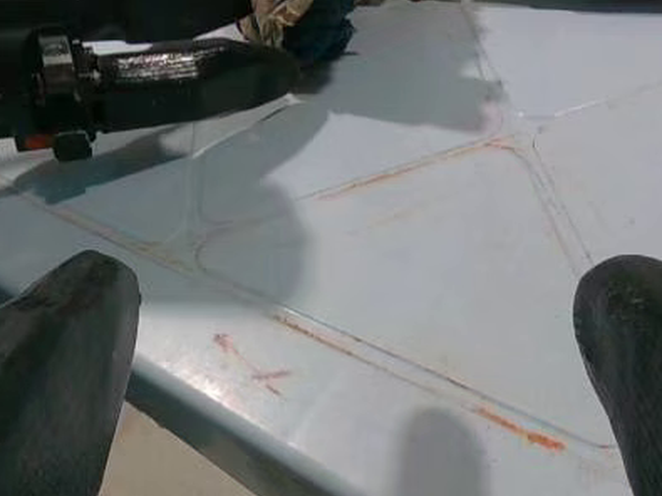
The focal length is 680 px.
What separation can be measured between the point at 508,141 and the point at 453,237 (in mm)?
42

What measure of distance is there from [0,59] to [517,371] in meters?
0.169

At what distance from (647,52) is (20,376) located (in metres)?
0.217

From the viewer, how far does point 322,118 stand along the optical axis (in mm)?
233

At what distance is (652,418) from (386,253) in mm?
105

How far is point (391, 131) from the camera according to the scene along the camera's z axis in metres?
0.220

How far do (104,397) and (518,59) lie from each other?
193 millimetres

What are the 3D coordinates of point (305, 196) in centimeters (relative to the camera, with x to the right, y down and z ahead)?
(-0.8, -1.5, 20.4)

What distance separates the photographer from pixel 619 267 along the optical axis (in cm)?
9.3

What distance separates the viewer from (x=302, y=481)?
143 mm

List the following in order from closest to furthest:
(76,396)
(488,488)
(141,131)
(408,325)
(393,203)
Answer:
(76,396) → (488,488) → (408,325) → (393,203) → (141,131)

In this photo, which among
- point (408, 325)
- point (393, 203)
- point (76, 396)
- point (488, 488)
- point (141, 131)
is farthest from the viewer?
point (141, 131)

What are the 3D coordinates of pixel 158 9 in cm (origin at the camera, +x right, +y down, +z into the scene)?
(-6.4, -8.8, 24.7)

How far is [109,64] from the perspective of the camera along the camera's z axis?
21.0 cm

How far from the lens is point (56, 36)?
0.203 metres

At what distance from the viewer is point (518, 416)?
0.140 metres

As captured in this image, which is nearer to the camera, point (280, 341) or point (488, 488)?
point (488, 488)

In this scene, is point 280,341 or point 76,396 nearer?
point 76,396

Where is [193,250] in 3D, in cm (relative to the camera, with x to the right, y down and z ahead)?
(-4.0, 0.1, 19.8)

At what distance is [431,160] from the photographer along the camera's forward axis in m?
0.205

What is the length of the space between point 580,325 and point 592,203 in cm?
8.6

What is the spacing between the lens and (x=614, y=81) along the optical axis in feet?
0.699

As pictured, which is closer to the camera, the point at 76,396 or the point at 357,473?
the point at 76,396
